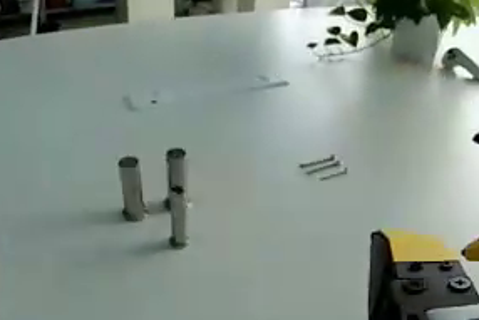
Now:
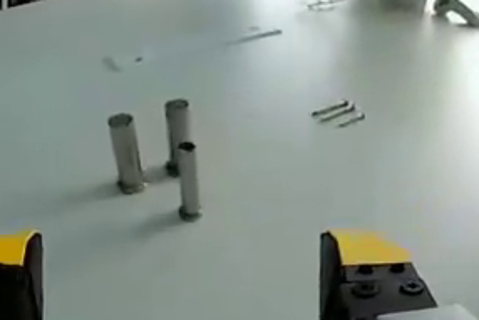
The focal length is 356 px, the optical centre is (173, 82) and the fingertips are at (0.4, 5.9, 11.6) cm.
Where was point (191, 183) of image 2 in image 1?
[180, 219]
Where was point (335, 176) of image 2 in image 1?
[312, 223]
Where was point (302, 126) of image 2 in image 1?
[292, 175]
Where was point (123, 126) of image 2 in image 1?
[130, 167]
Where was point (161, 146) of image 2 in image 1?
[162, 185]
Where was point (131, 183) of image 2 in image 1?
[134, 213]
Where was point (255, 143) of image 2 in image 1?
[246, 188]
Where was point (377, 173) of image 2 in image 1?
[351, 222]
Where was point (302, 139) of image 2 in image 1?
[291, 187]
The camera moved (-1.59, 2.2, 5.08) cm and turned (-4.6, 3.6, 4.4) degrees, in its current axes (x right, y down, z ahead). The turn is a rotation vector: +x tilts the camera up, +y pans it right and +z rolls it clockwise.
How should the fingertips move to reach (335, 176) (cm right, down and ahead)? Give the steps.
Same point in image 1: (312, 223)
Lens distortion: large, but it has little effect on this depth
Without the rotation = (312, 223) rotated by (4.6, -3.6, -4.4) degrees = (292, 179)
Shift in x = 292 - 335 = -43 px
Pixels from centre = 292 - 173 = 119 px
Depth = (focal length × move right - pixels from centre × move ahead) / shift = (356 × (-1.59) - 119 × 5.08) / (-43) = (-566.04 - 604.52) / (-43) = -1170.56 / (-43) = 27.2 cm
Right of the camera ≈ 13.8 cm
Down from the camera ≈ 8.0 cm
From the fingertips = (right, down, depth) - fingertips = (13.8, 8.0, 27.2) - (0.4, 5.9, 11.6) = (13.4, 2.1, 15.6) cm
Between the fingers? no
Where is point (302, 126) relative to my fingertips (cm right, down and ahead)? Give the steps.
Same point in image 1: (292, 175)
Lens distortion: large, but it has little effect on this depth
Without the rotation = (292, 175) rotated by (4.6, -3.6, -4.4) degrees = (271, 135)
Shift in x = 271 - 302 = -31 px
Pixels from centre = 271 - 173 = 98 px
Depth = (focal length × move right - pixels from centre × move ahead) / shift = (356 × (-1.59) - 98 × 5.08) / (-31) = (-566.04 - 497.84) / (-31) = -1063.88 / (-31) = 34.3 cm
Right of the camera ≈ 13.1 cm
Down from the camera ≈ 4.5 cm
From the fingertips = (right, down, depth) - fingertips = (13.1, 4.5, 34.3) - (0.4, 5.9, 11.6) = (12.7, -1.4, 22.7) cm
Between the fingers? no
